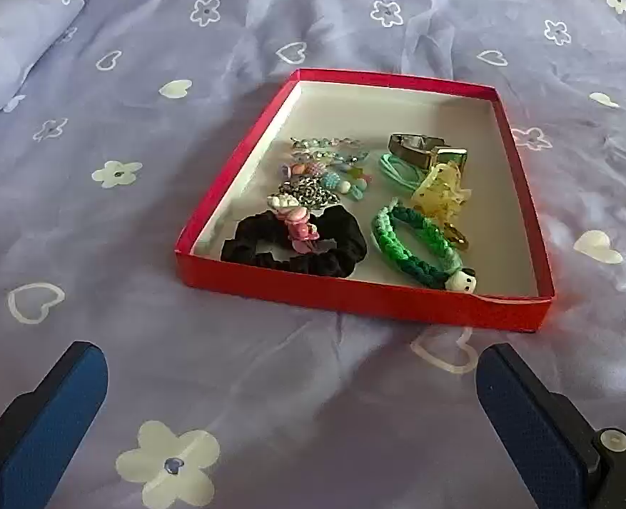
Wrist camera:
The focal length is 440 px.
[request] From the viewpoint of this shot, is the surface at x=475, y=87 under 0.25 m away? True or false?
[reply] false
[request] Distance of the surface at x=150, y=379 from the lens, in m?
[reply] That's 0.202 m.
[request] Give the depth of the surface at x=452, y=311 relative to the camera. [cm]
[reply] 22.2 cm, roughly.
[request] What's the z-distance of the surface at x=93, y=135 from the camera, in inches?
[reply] Depth: 15.3 in.
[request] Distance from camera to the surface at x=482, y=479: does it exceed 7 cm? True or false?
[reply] true
